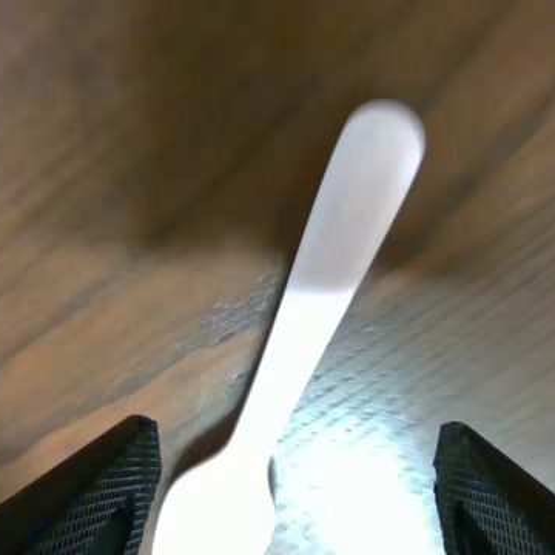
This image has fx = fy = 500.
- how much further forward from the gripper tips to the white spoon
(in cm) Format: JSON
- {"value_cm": 4.2}
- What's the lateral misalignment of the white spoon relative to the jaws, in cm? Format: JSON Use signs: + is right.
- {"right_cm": -2.4}
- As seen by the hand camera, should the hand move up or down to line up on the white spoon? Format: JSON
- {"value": "down"}
